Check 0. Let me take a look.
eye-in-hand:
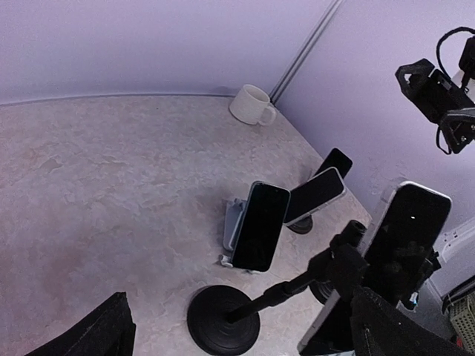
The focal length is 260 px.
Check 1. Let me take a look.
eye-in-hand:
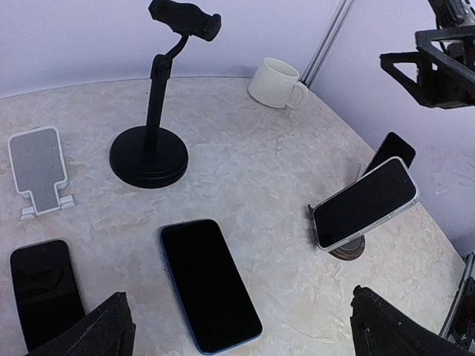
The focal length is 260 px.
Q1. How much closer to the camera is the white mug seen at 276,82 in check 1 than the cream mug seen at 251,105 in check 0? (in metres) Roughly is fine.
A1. 0.20 m

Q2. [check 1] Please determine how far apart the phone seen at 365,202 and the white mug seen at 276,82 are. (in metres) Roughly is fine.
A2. Around 0.33 m

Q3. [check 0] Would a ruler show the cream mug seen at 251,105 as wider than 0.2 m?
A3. No

